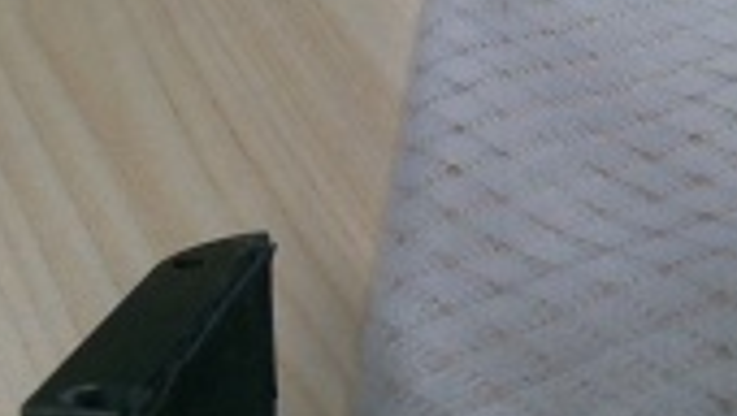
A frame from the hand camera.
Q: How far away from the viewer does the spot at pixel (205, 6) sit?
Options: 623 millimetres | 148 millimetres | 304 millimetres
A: 148 millimetres
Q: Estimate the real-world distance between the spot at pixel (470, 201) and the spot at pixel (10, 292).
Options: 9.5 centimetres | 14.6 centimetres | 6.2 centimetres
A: 6.2 centimetres
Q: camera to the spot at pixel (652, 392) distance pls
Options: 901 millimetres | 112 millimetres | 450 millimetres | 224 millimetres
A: 112 millimetres
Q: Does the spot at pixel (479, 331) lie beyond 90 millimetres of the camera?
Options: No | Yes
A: Yes
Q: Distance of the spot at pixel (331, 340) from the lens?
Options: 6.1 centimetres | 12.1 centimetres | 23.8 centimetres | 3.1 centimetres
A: 12.1 centimetres
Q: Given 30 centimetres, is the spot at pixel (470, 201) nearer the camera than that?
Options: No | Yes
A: Yes
